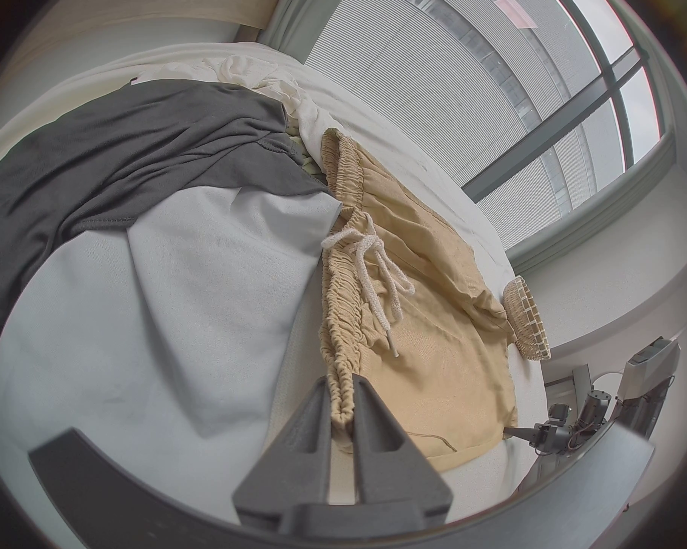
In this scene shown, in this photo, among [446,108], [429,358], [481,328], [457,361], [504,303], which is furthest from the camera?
[446,108]

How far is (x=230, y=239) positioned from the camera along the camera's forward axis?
107mm

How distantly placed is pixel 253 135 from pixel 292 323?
0.16m

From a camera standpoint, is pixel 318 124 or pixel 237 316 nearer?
pixel 237 316

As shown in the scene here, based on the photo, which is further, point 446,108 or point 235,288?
point 446,108

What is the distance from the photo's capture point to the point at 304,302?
0.501 ft

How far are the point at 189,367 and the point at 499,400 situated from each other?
411 millimetres

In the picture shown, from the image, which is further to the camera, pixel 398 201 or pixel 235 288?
pixel 398 201

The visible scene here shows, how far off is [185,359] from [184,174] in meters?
0.11

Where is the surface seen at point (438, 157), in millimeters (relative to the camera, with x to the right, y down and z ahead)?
(619, -752, 1078)

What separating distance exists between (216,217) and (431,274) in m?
0.22

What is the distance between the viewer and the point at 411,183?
1.402 feet

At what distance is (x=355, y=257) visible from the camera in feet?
0.47

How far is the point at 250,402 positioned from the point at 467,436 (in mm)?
239

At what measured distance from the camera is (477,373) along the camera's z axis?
9.29 inches

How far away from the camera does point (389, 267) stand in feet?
0.54

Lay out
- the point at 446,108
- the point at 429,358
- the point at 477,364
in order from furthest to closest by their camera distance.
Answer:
the point at 446,108, the point at 477,364, the point at 429,358

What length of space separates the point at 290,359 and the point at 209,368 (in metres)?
0.06

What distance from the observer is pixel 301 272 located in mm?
152

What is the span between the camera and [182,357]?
73 millimetres

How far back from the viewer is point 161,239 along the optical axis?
79 millimetres

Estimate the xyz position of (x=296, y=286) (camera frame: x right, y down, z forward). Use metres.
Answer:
(-0.035, 0.009, 0.144)

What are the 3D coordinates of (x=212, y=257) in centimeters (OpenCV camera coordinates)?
(-7.4, -1.0, 9.6)
